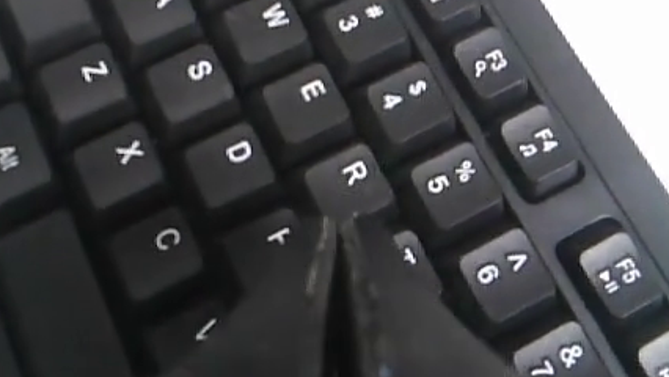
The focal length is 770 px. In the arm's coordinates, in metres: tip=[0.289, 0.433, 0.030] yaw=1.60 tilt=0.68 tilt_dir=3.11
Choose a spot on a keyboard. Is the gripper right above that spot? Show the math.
Keyboard: at (236, 16)
Going straight down, the gripper lands at: (327, 318)
Offset right in the picture ≈ -0.019 m
Offset up in the picture ≈ 0.060 m
Picture right, in the arm's axes = (cos(yaw), sin(yaw)) = (cos(1.60), sin(1.60)) = (-0.029, 1.000)
Picture up, in the arm's axes = (-sin(yaw), cos(yaw)) = (-1.000, -0.029)
Move = offset right * picture right + offset up * picture up = -0.019 * (-0.029, 1.000) + 0.060 * (-1.000, -0.029) = (-0.059, -0.021) m
Target = tip + move = (0.289, 0.433) + (-0.059, -0.021) = (0.230, 0.412) m
Length of the move = sqrt((-0.059)^2 + (-0.021)^2) = 0.063 m
Lined up (within 0.02 m)? 0.063 >= 0.02, so no
